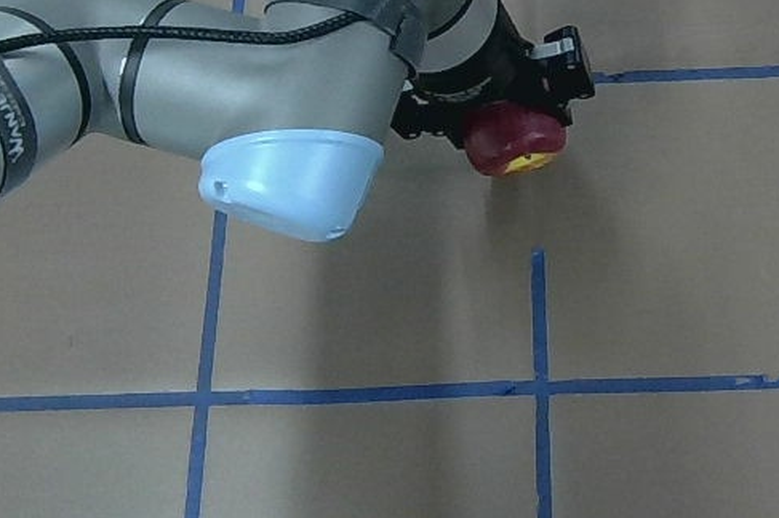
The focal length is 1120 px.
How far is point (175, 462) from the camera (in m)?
0.78
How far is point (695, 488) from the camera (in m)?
0.75
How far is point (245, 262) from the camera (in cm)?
83.5
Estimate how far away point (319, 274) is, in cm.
82.9
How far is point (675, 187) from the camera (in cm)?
83.8
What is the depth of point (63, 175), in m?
0.87
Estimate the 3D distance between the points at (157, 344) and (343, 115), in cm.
38.8
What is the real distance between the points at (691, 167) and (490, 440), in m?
0.25
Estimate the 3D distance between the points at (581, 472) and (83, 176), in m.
0.44
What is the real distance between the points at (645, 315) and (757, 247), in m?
0.10
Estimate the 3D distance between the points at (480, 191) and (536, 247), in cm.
6.2
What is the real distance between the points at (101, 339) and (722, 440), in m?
0.45
